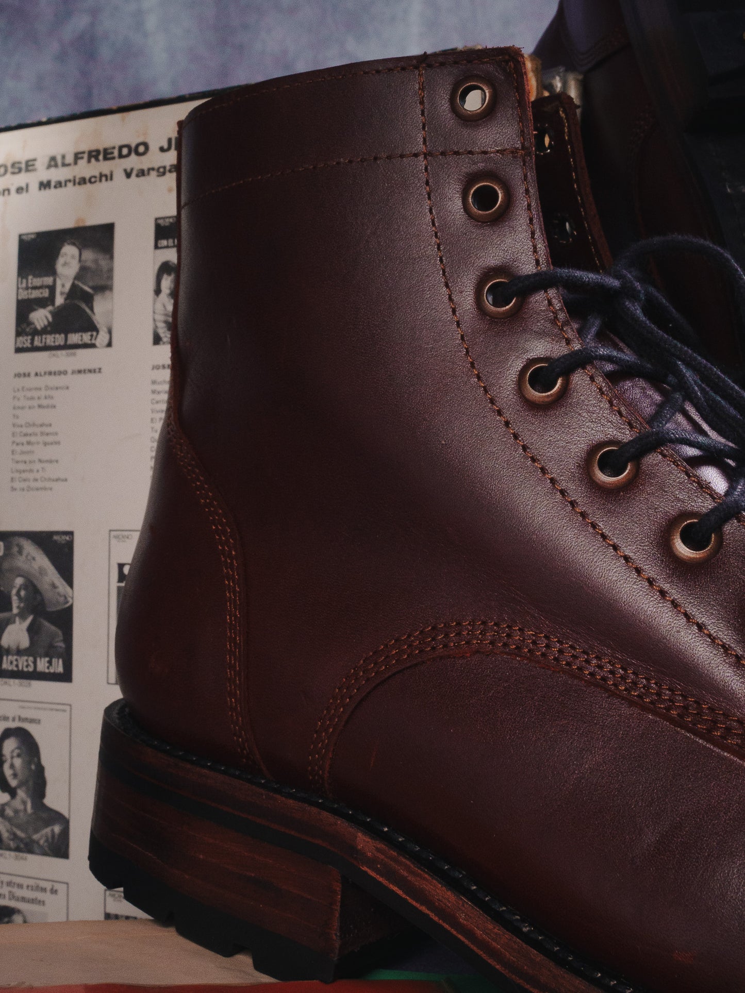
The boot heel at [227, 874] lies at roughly 29.4 cm from the camera.
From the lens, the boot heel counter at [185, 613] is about 30.8 cm away.
